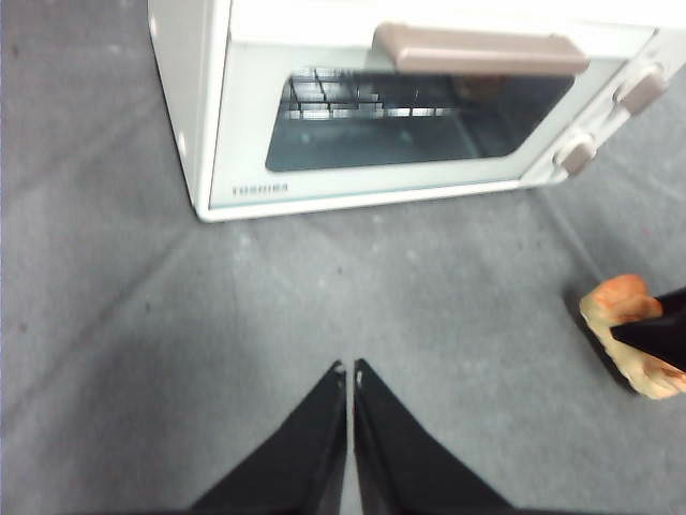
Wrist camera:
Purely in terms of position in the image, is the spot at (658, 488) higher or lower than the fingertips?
In the image, the spot at (658, 488) appears lower than the fingertips.
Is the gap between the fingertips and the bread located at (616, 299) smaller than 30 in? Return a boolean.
True
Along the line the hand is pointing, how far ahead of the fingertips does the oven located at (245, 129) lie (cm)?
17.6 cm along the approach axis.
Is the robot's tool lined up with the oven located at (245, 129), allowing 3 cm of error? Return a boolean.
False
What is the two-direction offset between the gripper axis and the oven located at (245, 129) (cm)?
The alignment correction needed for the oven located at (245, 129) in the gripper's own frame is 6.1 cm left and 4.3 cm up.
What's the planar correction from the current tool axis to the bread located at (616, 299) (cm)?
The gripper should go 21.9 cm right and 10.2 cm down.
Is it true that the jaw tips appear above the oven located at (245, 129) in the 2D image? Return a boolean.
False.
